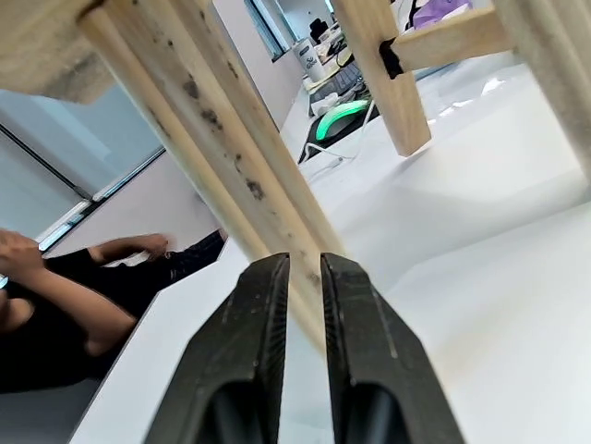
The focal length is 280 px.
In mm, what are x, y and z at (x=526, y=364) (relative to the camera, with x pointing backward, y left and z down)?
(-133, -107, 58)

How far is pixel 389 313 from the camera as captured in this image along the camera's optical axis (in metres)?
0.062

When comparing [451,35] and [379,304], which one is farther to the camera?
[451,35]

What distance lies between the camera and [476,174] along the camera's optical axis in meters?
0.248

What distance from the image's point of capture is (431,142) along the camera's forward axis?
0.333m

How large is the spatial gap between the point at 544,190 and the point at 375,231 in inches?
5.06

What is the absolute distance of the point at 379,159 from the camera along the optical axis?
38.2 cm

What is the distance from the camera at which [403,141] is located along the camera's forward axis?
304 mm

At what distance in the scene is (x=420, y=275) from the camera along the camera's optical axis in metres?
0.207

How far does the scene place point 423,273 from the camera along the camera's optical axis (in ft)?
0.678

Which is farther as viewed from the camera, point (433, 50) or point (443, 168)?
point (443, 168)

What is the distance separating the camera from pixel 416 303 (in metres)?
0.192

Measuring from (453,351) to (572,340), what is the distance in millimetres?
52

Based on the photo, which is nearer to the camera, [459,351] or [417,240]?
[459,351]

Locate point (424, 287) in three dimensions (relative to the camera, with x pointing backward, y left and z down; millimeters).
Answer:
(-198, -87, 32)

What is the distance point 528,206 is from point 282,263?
0.198m

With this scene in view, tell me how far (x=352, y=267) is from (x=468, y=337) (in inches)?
4.78

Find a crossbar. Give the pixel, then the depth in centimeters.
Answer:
(452, 42), 19.0 centimeters
